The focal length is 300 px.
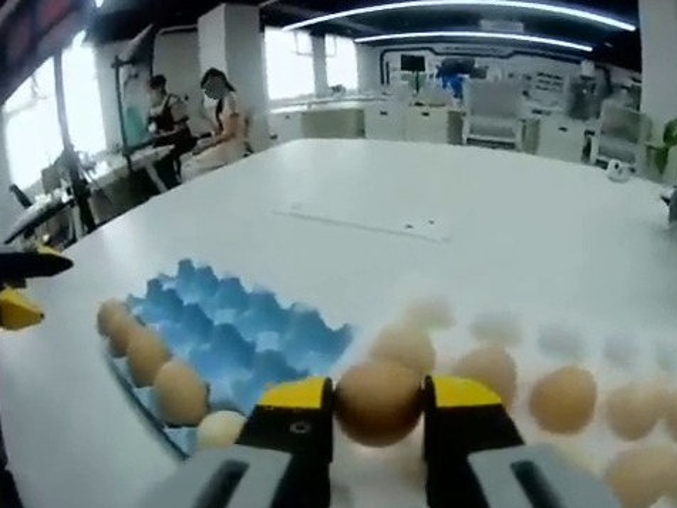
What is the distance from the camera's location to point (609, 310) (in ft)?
0.655

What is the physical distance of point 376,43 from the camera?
18.621 ft

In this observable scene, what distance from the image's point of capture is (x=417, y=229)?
15.24 inches

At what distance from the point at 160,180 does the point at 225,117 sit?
0.684 metres

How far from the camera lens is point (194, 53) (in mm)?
3718

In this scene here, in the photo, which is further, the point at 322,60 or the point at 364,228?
the point at 322,60

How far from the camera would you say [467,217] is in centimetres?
40.6

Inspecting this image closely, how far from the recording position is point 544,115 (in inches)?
69.76

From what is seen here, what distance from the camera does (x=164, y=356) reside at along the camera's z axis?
0.181m

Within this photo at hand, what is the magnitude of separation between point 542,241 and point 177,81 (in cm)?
522.5

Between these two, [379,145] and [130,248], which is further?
[379,145]

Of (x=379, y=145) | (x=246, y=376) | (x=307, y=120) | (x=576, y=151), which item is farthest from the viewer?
(x=307, y=120)

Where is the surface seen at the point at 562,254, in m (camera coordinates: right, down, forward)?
(0.274, 0.004, 0.293)

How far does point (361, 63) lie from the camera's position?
5632mm

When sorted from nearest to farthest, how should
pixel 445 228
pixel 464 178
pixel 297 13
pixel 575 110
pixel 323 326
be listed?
pixel 323 326 → pixel 445 228 → pixel 464 178 → pixel 575 110 → pixel 297 13

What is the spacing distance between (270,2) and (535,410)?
508.2cm

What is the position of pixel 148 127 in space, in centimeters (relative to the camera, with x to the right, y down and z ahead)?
(-120.3, -74.2, 145.1)

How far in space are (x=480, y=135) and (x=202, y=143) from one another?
230.5 cm

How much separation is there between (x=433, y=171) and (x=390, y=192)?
0.519ft

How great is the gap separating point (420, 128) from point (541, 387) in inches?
99.81

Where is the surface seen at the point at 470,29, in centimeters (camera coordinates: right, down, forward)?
(252.4, -460.7, 437.1)

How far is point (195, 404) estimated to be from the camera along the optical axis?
0.147 meters

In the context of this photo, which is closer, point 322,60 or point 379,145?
point 379,145
